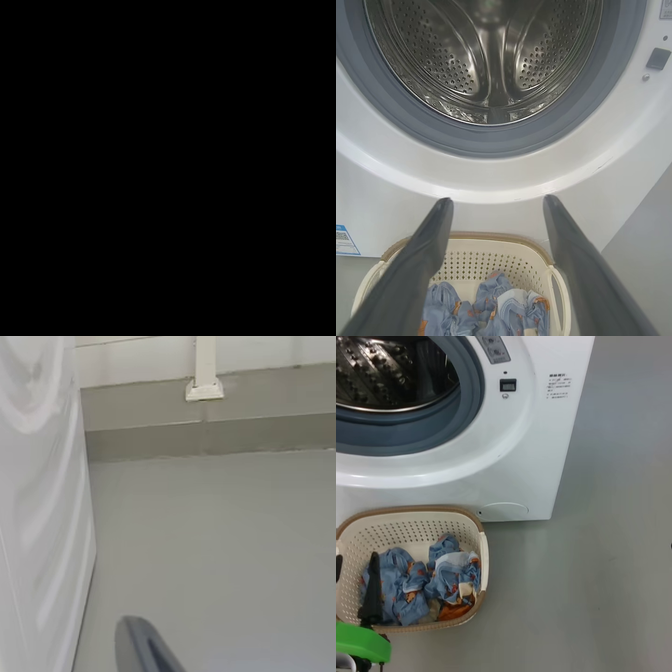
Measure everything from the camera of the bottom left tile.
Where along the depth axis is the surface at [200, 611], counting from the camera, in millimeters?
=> Looks like 717 millimeters.
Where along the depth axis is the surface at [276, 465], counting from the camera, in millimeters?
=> Looks like 1043 millimeters.
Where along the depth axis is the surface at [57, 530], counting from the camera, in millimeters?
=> Looks like 545 millimeters.
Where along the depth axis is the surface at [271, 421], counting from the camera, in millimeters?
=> Looks like 1039 millimeters.
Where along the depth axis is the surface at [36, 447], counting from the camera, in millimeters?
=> Looks like 458 millimeters.
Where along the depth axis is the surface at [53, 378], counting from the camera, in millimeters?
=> Looks like 526 millimeters.
